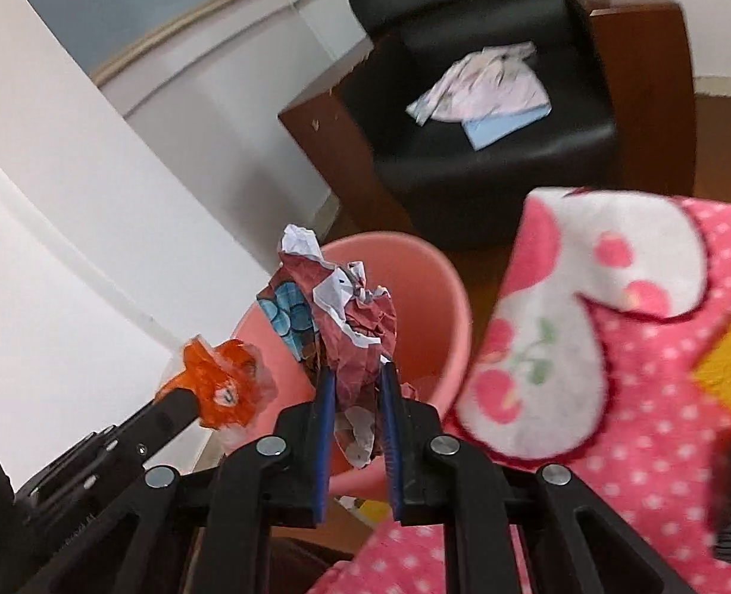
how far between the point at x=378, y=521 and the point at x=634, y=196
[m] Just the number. 0.425
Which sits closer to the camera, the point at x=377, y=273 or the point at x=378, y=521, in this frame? point at x=377, y=273
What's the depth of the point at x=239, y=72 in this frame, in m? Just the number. 1.039
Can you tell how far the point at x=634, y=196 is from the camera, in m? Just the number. 0.215
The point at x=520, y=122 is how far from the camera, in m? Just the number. 0.600
